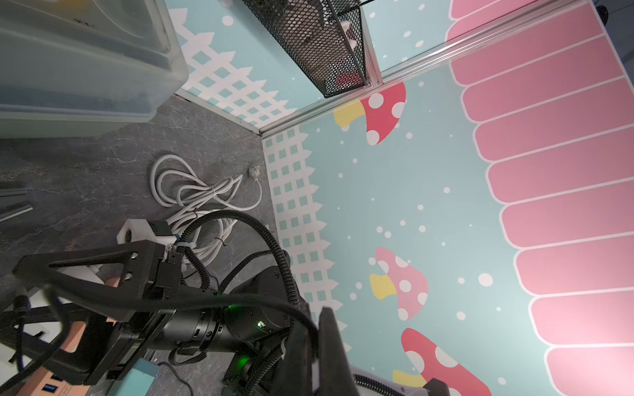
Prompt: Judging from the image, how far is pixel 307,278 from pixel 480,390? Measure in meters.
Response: ~0.519 meters

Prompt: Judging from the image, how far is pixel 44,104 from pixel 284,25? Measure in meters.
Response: ~0.259 meters

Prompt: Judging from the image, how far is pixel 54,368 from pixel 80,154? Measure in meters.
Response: ~0.282 meters

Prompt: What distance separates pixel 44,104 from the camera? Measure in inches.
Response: ~8.8 inches

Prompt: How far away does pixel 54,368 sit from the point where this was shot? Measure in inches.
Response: ~7.4 inches

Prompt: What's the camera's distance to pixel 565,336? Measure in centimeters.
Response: ~53.7 centimeters

